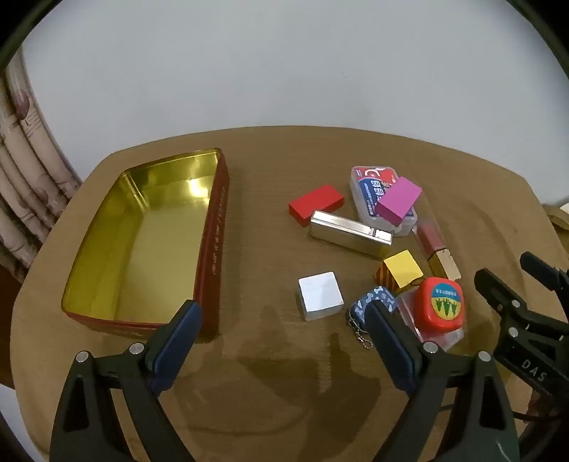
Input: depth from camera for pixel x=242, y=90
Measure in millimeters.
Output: 363 millimetres
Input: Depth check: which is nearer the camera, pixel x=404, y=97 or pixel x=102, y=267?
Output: pixel x=102, y=267
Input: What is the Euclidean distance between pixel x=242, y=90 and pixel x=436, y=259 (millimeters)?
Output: 443 millimetres
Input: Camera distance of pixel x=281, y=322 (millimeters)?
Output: 191 millimetres
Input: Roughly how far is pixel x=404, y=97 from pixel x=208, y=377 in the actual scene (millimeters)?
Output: 531 millimetres
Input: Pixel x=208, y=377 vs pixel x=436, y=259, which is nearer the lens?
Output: pixel x=208, y=377
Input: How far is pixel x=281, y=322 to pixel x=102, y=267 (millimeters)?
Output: 230 millimetres
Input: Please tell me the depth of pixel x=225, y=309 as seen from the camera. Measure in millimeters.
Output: 204 millimetres
